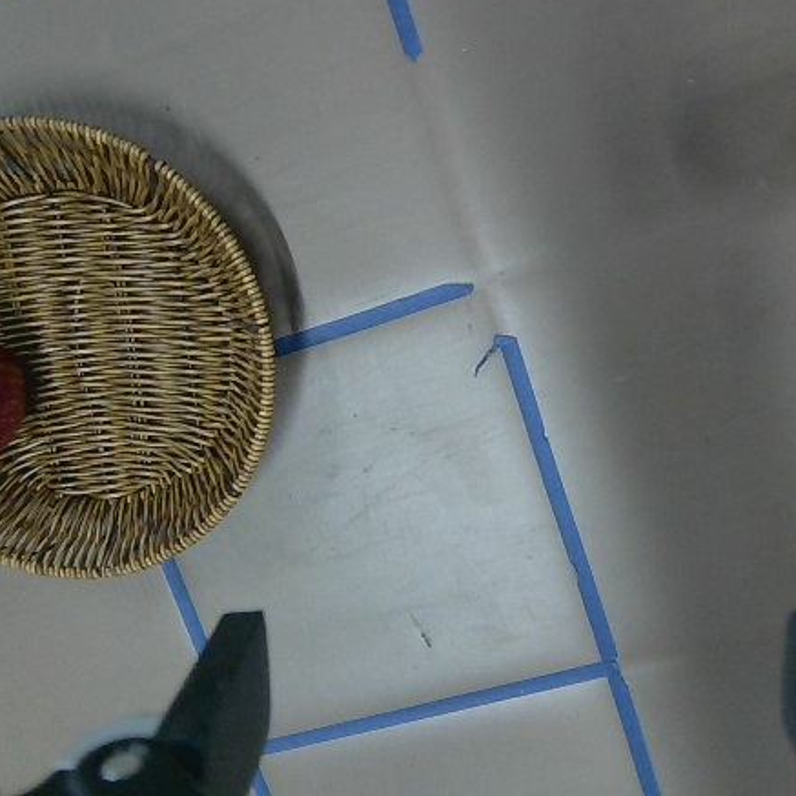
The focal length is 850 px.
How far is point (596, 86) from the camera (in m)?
0.43
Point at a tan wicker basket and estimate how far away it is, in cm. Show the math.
Pixel: (42, 235)
Endpoints: (62, 122), (62, 574)
Span in pixels = 574 − 122 = 452 px
Real span ≈ 24.9 cm
Depth = focal length × real span / span in pixels = 850 × 24.9 / 452 = 46.8 cm
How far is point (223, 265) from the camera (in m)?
0.44
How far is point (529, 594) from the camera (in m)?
0.49
